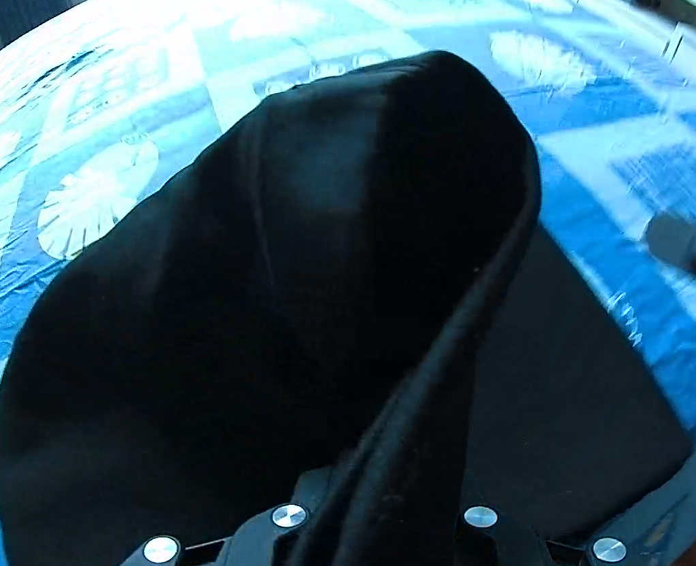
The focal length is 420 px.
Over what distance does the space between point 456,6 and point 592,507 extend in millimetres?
612

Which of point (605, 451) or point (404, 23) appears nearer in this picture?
point (605, 451)

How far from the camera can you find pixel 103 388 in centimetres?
16.3

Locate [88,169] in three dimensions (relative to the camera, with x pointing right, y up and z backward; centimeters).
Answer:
(-24.2, 11.2, -32.5)

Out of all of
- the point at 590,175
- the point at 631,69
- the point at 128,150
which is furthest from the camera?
the point at 631,69

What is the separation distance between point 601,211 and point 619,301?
78 mm

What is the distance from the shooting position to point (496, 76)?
14.13 inches

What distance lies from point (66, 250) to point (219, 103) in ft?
0.627

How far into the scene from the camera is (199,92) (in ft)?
1.237

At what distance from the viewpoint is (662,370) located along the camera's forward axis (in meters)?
0.174

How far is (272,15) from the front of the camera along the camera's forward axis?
0.495m

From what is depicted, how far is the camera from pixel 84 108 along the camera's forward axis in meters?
0.408

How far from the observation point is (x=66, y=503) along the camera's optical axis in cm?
13.6

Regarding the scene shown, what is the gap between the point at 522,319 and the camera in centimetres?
16.8

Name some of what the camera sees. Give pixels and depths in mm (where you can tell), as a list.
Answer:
- pants (279,315)
- bed (319,15): 477 mm

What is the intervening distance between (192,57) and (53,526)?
0.495 metres

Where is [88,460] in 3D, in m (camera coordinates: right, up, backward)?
(-0.117, -0.073, -0.147)
